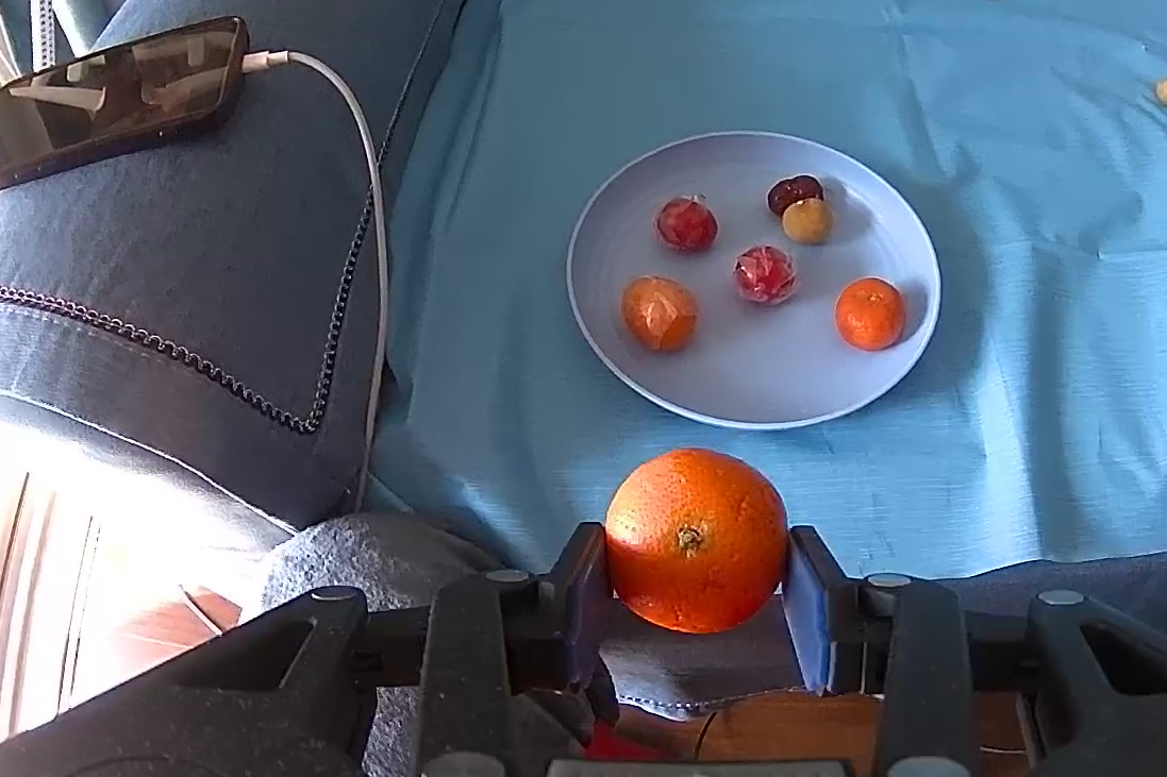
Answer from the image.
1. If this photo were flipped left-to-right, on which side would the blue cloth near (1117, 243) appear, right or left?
Left
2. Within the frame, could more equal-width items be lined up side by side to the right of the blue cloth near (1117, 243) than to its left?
No
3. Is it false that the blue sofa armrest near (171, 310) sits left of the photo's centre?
No
